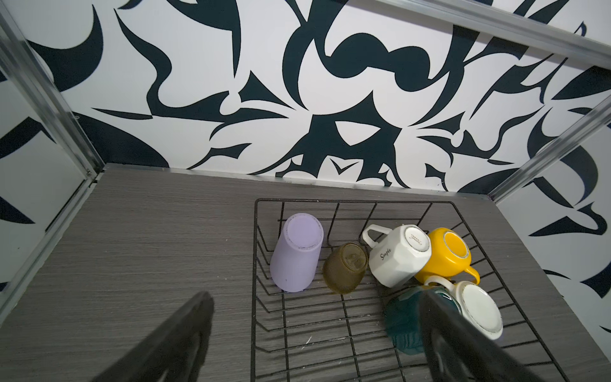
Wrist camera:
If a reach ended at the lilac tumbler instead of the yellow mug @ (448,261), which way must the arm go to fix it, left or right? right
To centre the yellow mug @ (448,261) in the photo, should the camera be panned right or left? right
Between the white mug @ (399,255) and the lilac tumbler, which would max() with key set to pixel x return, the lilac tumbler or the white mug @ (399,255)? the white mug
